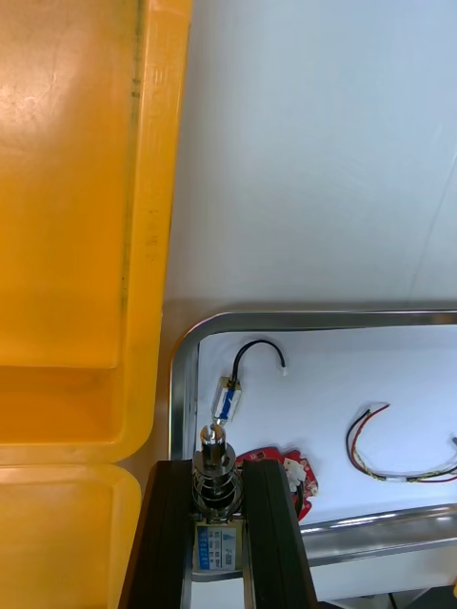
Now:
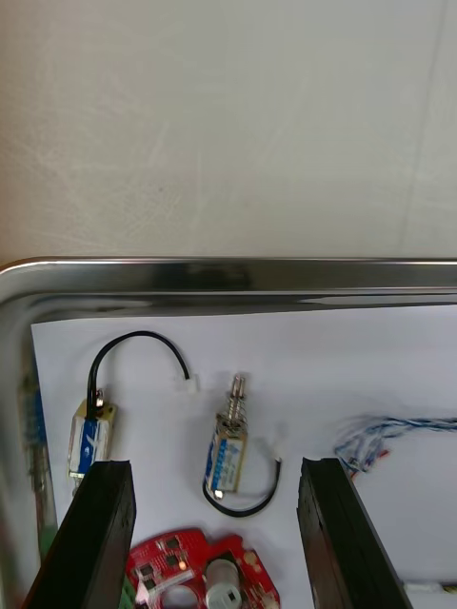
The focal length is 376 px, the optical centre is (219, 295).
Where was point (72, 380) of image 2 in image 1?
[218, 366]
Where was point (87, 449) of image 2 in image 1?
[227, 405]
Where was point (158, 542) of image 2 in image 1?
[251, 454]
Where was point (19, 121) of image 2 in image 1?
[208, 221]
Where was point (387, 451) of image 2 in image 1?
[388, 406]
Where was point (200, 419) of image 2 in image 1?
[286, 387]
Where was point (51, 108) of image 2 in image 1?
[227, 214]
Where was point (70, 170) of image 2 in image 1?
[233, 249]
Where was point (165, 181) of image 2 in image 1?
[286, 256]
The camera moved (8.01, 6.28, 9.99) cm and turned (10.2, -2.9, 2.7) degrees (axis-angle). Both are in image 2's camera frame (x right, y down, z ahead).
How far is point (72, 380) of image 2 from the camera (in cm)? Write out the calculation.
Match in image 1: (218, 366)
Lens distortion: small
Corrected for the turn = (218, 366) rotated by (-10.2, 2.9, -2.7) degrees = (243, 438)
Disparity in x = 243 - 72 = 171 px
Pixels from centre = 243 - 219 = 24 px
Depth = (focal length × move right - pixels from centre × move ahead) / disparity = (376 × 8.01 - 24 × 9.99) / 171 = (3011.76 - 239.76) / 171 = 2772 / 171 = 16.2 cm
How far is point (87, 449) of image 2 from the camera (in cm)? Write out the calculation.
Match in image 1: (227, 405)
Lens distortion: small
Corrected for the turn = (227, 405) rotated by (-10.2, 2.9, -2.7) degrees = (255, 482)
Disparity in x = 255 - 87 = 168 px
Pixels from centre = 255 - 219 = 36 px
Depth = (focal length × move right - pixels from centre × move ahead) / disparity = (376 × 8.01 - 36 × 9.99) / 168 = (3011.76 - 359.64) / 168 = 2652.12 / 168 = 15.8 cm
